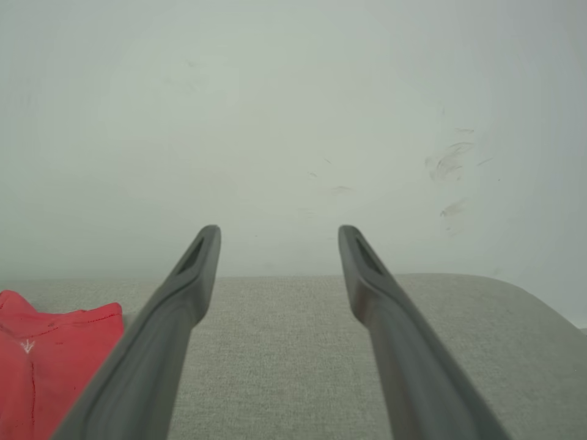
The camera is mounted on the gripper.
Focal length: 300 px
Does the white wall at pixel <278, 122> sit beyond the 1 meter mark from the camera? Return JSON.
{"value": false}

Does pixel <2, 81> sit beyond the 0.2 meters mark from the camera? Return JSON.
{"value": true}

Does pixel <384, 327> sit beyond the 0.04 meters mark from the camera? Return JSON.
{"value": true}

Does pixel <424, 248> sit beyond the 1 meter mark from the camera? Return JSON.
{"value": false}

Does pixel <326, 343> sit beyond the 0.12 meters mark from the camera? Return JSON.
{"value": true}

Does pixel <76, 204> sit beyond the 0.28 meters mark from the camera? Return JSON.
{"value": true}

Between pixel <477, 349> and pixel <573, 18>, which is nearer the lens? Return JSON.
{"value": "pixel <477, 349>"}

